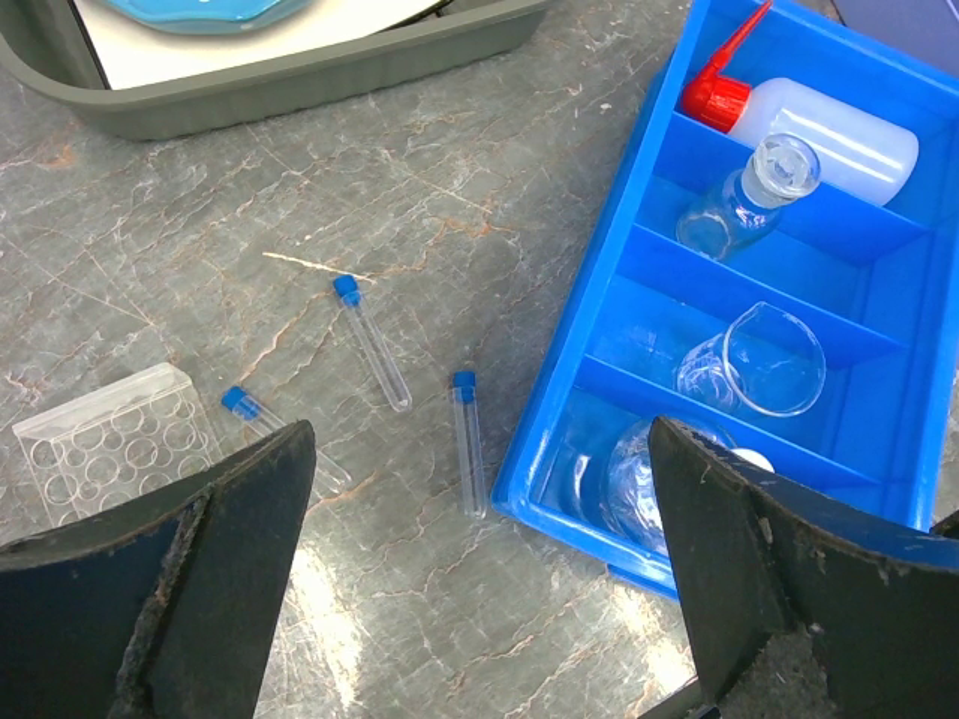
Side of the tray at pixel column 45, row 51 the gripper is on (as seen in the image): right
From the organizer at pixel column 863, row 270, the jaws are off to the left as seen in the photo.
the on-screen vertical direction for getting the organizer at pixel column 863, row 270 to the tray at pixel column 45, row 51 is up
